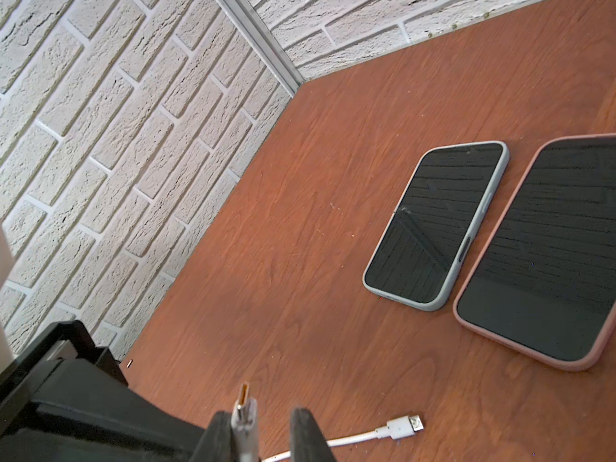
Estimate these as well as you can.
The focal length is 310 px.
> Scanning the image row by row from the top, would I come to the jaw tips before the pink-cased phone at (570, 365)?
no
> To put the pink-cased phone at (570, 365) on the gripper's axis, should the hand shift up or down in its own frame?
down
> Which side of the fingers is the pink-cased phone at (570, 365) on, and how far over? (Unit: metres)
right by 0.169 metres
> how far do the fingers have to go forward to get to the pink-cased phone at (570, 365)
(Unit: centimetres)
6.5 centimetres
